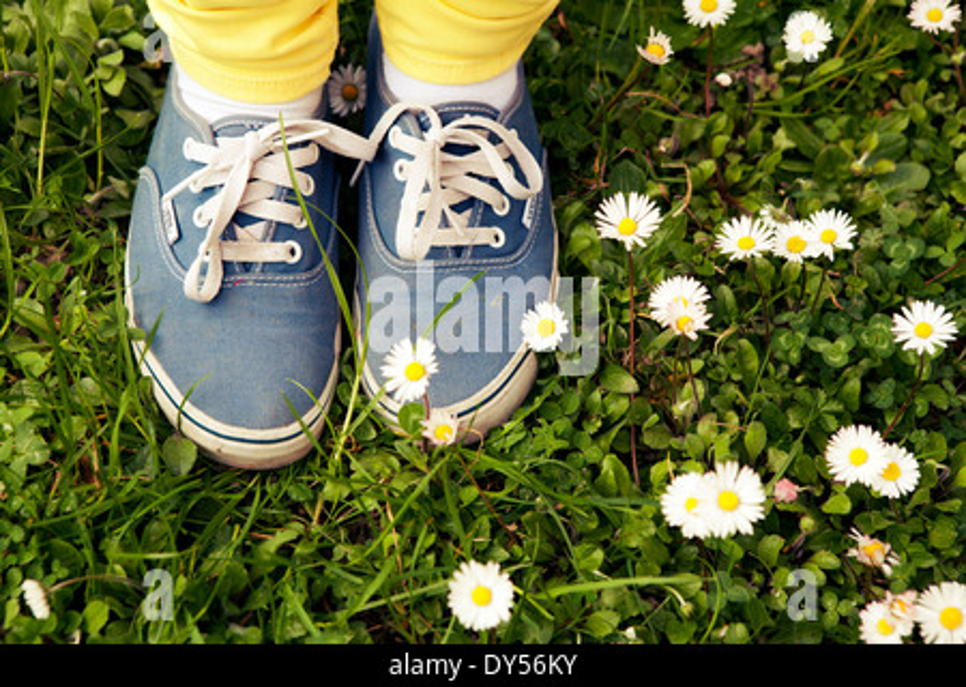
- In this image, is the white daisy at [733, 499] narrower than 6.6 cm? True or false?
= true
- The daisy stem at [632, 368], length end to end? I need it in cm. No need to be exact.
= 11
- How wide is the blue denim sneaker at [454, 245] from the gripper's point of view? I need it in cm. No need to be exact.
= 9
